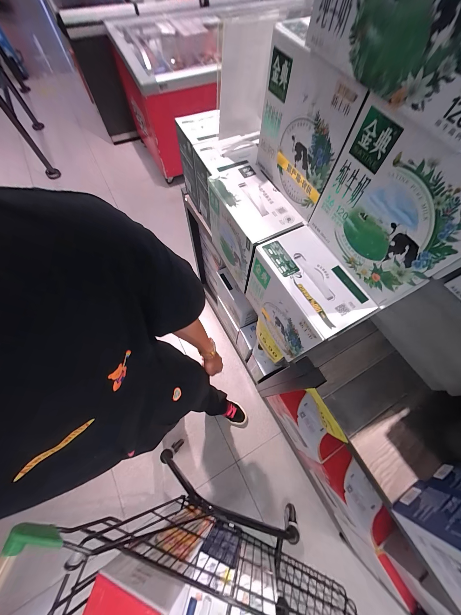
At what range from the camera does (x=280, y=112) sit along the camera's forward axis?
42.9 centimetres

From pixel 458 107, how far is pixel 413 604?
3.994 feet

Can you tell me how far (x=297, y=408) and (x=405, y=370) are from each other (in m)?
0.422

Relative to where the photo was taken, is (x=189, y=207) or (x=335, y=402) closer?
(x=335, y=402)

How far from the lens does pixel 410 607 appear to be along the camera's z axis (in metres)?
0.654

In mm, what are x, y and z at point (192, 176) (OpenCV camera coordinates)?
(-118, -407, 673)

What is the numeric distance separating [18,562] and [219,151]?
6.277 feet

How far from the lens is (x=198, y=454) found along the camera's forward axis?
1159 millimetres

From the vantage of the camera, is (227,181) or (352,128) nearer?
(352,128)

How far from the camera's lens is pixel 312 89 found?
363 millimetres

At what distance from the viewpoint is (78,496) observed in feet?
3.282

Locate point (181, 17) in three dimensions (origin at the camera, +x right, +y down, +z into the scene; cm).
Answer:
(-33.6, -197.6, 147.6)

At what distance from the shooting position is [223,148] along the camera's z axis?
0.585m

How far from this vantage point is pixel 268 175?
1.767ft

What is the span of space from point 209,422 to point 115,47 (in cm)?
236.5

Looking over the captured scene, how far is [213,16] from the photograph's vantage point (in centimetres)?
151.7

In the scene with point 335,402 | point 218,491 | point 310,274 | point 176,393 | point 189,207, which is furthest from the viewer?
point 218,491

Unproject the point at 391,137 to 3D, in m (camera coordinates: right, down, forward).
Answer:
(0.211, -0.223, 0.284)

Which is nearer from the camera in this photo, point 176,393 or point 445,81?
point 445,81

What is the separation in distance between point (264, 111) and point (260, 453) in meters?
1.409

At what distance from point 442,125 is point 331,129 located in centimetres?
17.0

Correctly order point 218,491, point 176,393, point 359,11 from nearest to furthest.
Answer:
point 359,11
point 176,393
point 218,491

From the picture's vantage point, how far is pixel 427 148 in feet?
0.830
